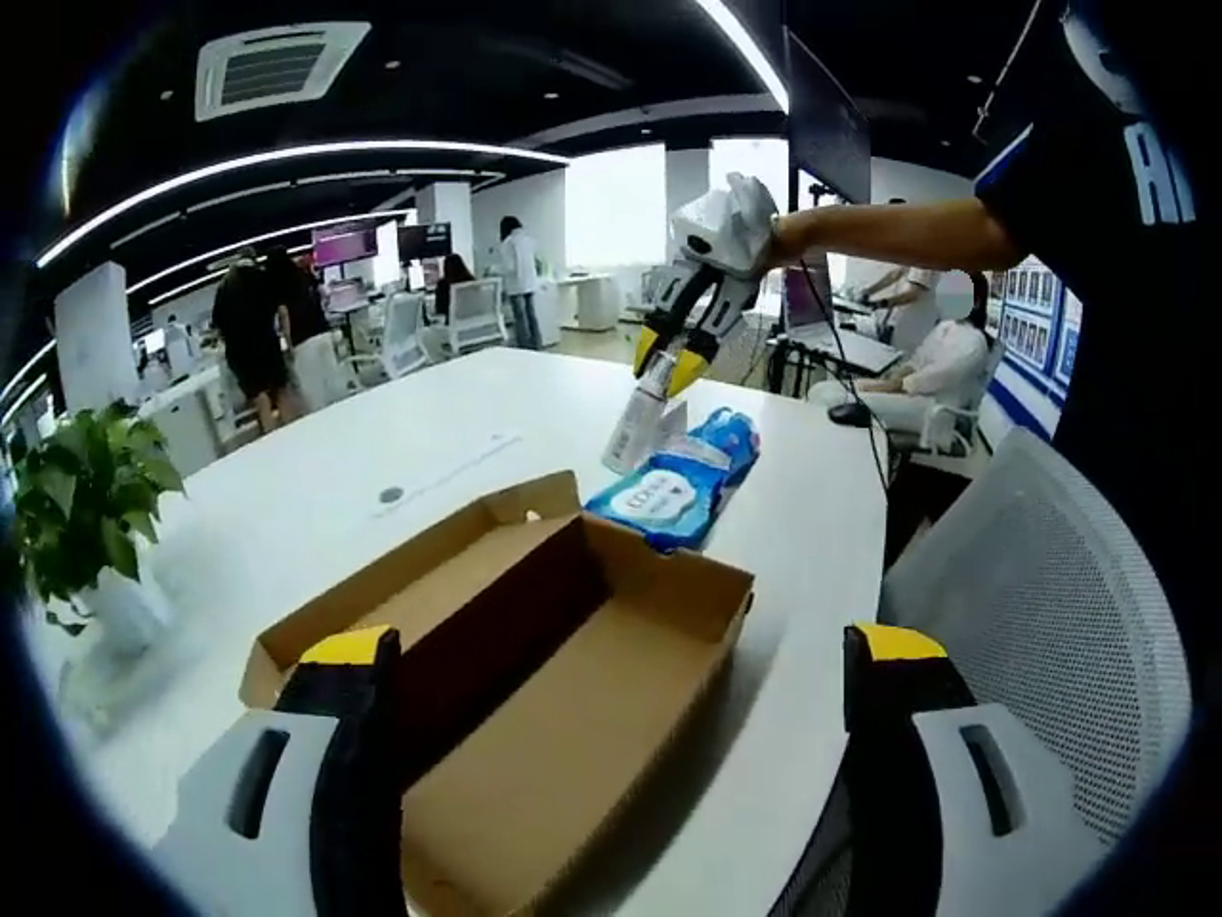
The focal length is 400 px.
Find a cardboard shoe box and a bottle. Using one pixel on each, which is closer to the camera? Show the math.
Cardboard shoe box: pixel (562, 644), depth ≈ 31.0 cm
Bottle: pixel (638, 425), depth ≈ 36.5 cm
Depths: 31.0 < 36.5
Answer: cardboard shoe box
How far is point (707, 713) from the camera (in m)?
0.252
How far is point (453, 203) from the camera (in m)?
5.299
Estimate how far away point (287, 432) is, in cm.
71.5
